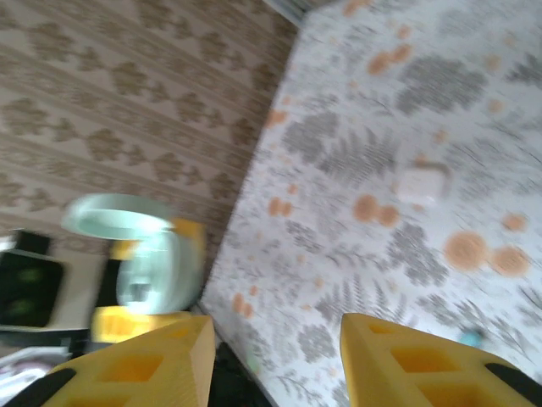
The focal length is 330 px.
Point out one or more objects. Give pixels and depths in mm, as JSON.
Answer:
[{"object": "small white case", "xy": [423, 181], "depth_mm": 382}]

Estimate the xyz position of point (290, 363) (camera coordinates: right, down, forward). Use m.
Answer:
(0.026, 0.241, 0.496)

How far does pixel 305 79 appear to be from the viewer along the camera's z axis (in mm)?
680

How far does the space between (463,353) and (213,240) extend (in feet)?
2.61

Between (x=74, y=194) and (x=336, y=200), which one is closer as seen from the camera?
(x=336, y=200)

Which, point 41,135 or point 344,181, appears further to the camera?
point 41,135

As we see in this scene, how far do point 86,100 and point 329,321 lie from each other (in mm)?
594

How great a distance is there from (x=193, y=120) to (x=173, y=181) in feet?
0.47

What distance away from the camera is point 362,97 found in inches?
20.99

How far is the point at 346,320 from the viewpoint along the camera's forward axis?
8.7 centimetres

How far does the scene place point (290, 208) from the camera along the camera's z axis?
601 mm

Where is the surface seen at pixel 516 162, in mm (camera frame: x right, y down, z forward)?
(245, -41, 329)

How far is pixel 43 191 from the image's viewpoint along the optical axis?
62.8 centimetres

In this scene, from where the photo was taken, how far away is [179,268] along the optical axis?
0.481 ft

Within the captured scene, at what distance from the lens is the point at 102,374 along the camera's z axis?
0.06m

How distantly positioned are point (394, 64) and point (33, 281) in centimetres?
51.2

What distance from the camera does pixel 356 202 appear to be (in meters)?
0.48

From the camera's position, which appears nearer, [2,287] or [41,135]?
[2,287]
